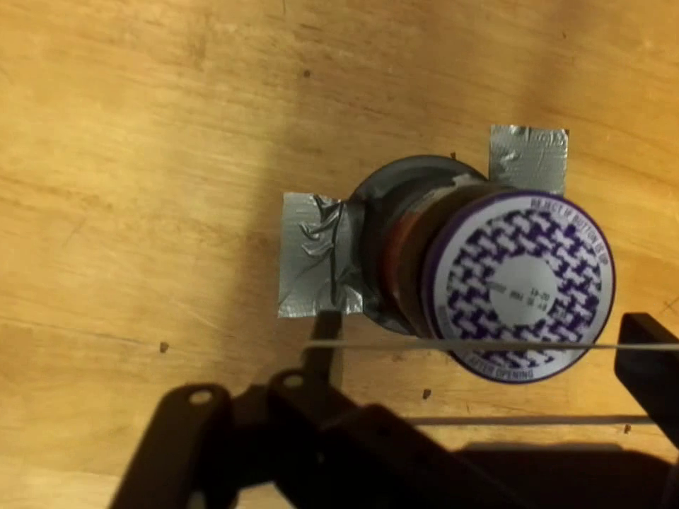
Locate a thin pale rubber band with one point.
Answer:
(382, 346)

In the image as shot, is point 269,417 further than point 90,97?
No

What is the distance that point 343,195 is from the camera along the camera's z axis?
28.7 centimetres

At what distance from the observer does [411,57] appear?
11.13 inches

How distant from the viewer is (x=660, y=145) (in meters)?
0.301

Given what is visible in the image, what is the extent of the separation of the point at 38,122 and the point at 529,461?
0.903 ft

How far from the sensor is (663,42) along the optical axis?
29.3cm

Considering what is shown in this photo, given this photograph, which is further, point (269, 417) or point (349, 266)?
point (349, 266)

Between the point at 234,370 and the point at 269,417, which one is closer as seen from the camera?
the point at 269,417

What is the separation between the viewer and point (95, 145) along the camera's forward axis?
0.274 m

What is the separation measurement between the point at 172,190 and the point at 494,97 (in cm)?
18.3

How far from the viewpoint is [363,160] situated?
28.7 centimetres

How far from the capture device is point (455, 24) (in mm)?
283

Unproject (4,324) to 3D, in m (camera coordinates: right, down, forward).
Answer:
(-0.169, 0.036, 0.279)

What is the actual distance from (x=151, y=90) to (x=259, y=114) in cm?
5.4

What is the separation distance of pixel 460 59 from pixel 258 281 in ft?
0.547

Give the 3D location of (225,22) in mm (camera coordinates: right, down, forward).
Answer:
(-58, -119, 272)

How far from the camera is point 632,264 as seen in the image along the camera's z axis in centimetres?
30.8
